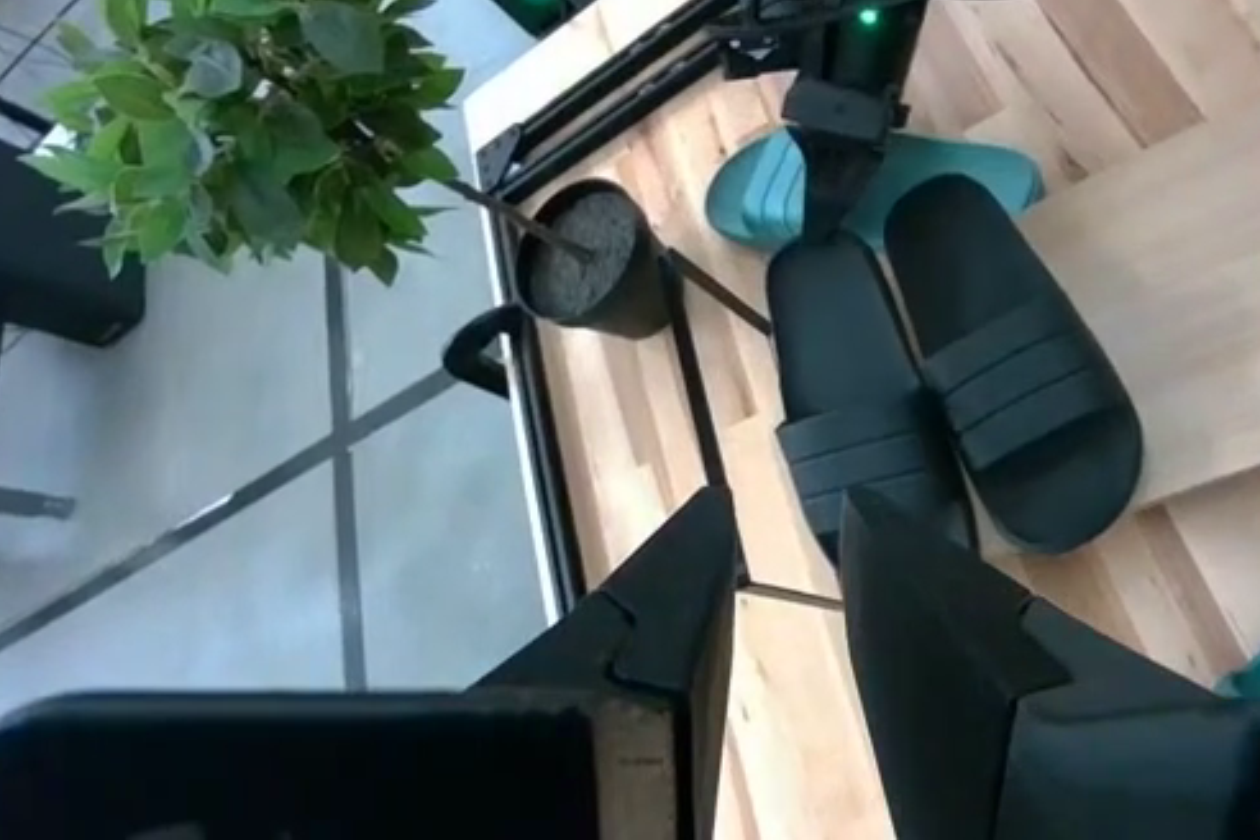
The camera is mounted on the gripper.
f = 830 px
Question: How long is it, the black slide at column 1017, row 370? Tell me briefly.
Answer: 9.4 inches.

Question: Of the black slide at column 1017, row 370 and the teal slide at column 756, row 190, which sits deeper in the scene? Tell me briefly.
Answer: The teal slide is deeper.

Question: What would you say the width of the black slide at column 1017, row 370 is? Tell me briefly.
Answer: I'd say 3.3 inches.

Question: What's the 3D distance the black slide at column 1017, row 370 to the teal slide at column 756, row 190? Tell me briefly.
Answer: Somewhere around 10.8 inches.

